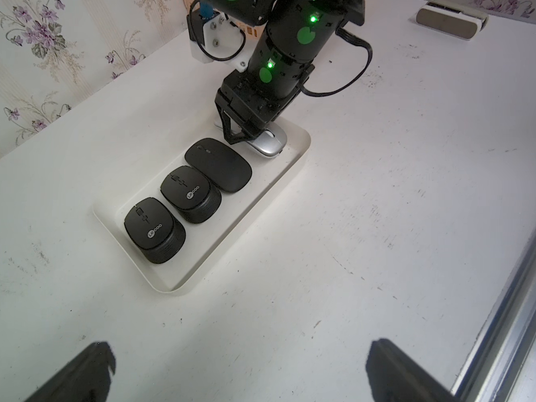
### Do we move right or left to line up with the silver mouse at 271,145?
Right for the silver mouse at 271,145.

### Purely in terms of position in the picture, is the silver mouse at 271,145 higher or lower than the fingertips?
In the picture, the silver mouse at 271,145 appears higher than the fingertips.

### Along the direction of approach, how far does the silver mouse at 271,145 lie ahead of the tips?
About 29.3 cm along the axis.

